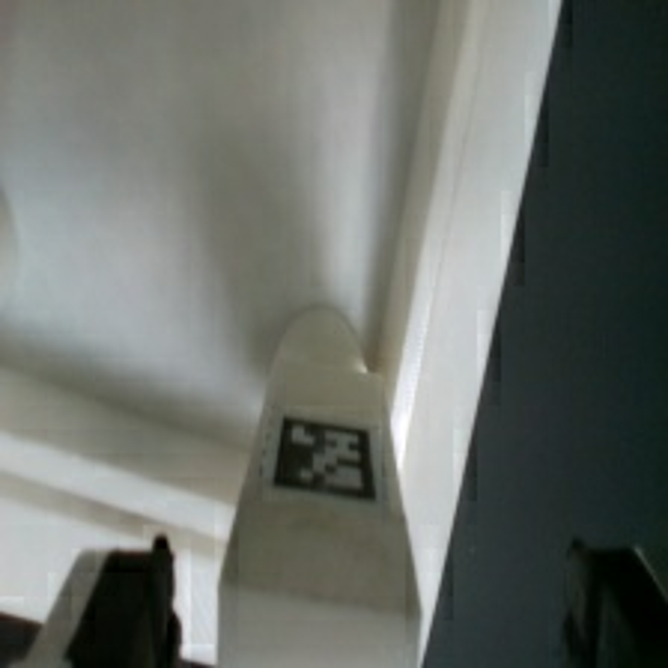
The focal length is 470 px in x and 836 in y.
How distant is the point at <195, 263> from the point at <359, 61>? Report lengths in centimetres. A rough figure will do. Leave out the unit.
7
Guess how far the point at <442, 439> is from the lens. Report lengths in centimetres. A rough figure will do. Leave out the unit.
15
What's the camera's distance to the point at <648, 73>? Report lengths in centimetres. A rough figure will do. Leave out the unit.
17
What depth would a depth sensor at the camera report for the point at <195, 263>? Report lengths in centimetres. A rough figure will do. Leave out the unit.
15
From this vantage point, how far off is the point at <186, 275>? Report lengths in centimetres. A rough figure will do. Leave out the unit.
15
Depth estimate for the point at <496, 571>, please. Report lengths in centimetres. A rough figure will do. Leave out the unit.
20
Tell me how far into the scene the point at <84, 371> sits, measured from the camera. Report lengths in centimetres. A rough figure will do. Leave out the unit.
15
